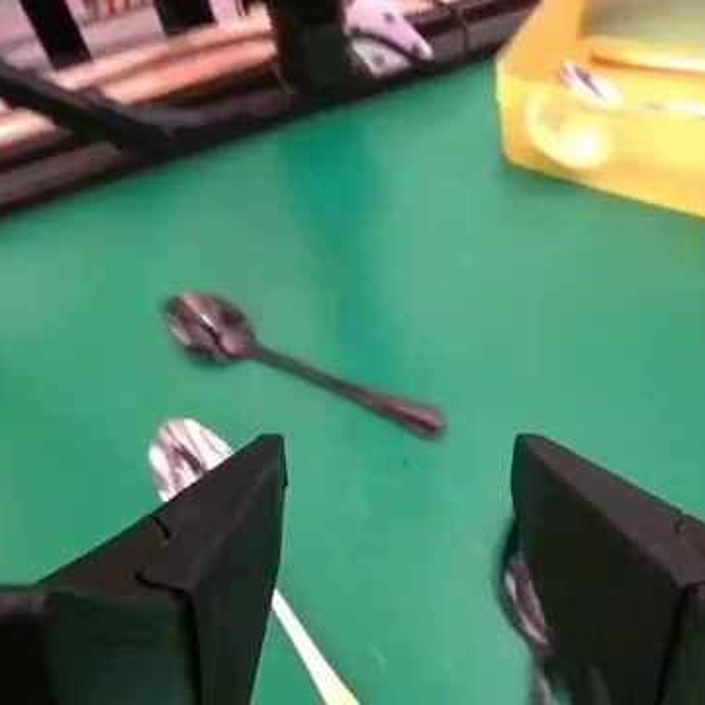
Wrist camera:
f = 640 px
[INFO] L/R of the spoon at [210, 326] w.r.t. gripper: Left.
